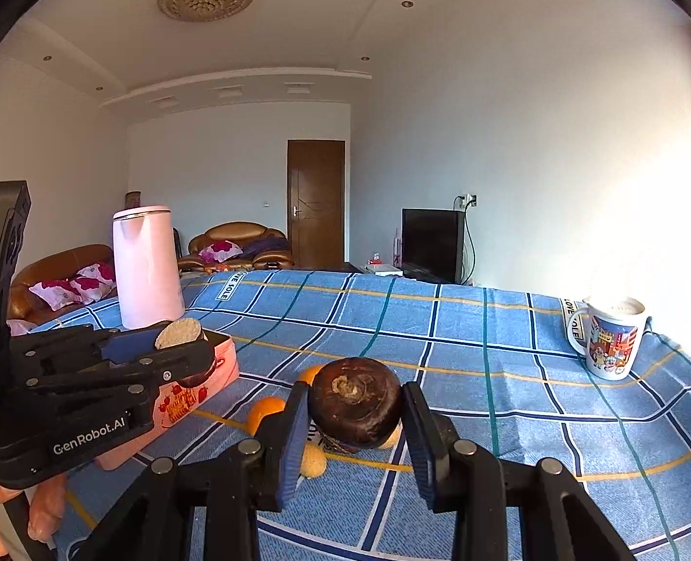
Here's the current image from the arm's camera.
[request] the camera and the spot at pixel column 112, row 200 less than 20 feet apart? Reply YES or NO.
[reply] YES.
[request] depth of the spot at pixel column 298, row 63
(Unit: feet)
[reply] 9.6 feet.
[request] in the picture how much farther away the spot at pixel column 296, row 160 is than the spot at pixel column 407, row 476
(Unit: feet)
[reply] 13.4 feet.
